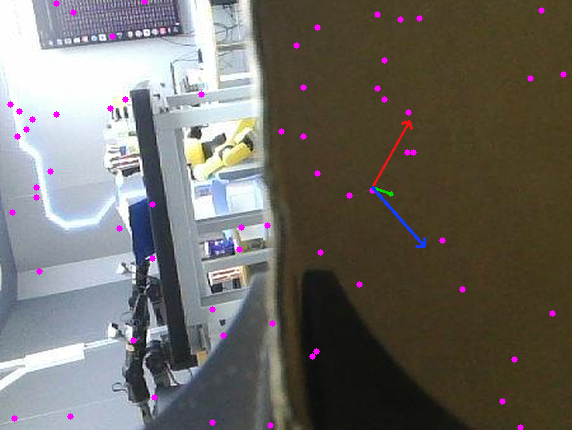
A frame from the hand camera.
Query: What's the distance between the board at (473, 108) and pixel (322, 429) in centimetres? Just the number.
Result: 10
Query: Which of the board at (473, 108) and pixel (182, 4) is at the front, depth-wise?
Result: board at (473, 108)
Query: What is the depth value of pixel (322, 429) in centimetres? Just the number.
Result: 8
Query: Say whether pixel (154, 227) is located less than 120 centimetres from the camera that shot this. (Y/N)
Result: N
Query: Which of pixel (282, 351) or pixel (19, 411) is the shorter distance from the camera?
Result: pixel (282, 351)
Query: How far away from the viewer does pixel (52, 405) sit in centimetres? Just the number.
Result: 370
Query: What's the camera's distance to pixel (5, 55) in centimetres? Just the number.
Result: 420
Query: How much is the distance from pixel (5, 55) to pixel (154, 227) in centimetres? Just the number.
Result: 322
